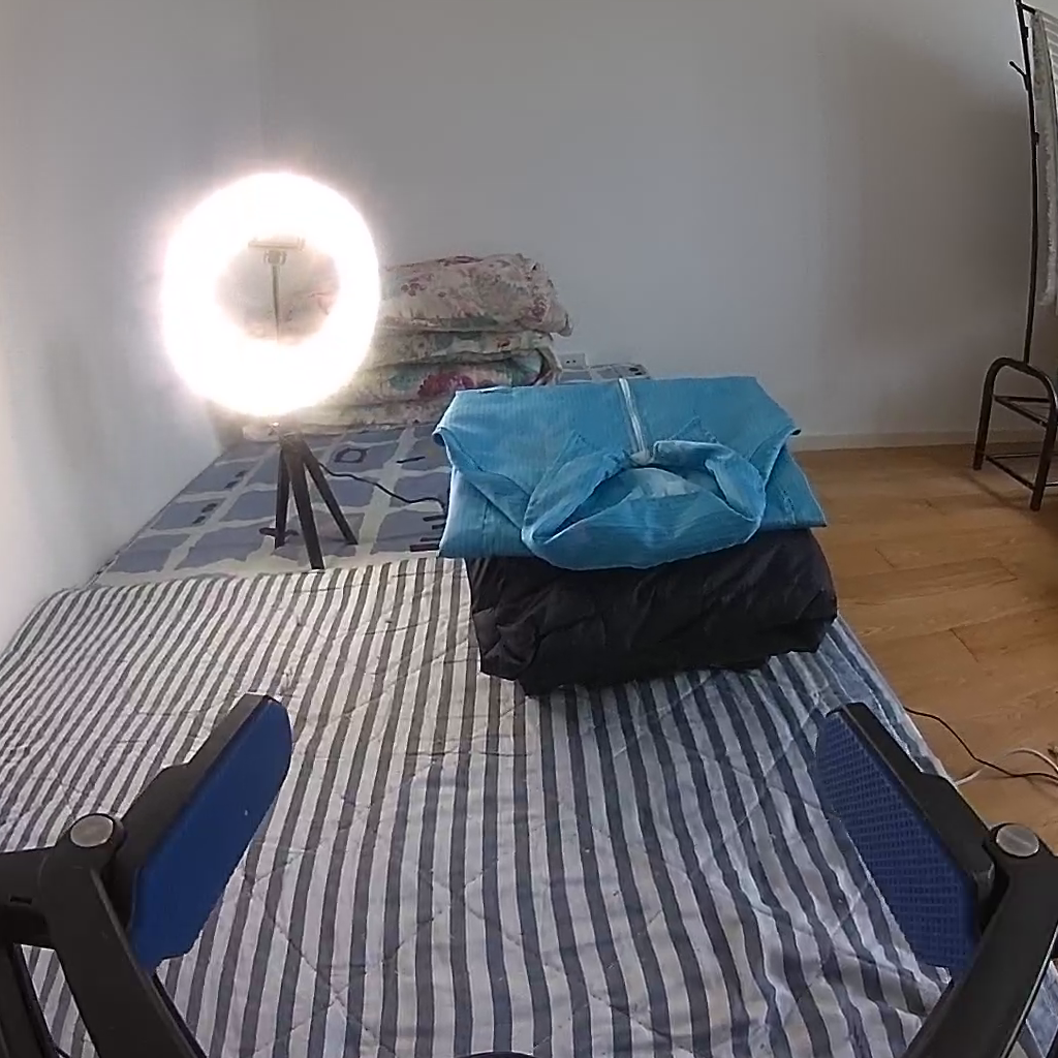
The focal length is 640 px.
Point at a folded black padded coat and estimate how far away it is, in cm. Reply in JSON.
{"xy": [646, 611], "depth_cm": 44.6}
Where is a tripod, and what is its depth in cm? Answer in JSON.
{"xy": [285, 464], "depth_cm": 76.0}
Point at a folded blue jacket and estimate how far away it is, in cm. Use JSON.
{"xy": [622, 461], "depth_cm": 53.9}
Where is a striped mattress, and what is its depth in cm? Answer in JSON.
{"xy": [502, 829], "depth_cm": 39.8}
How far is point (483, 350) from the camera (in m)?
1.24
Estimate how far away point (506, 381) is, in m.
1.29
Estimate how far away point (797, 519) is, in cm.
47.5
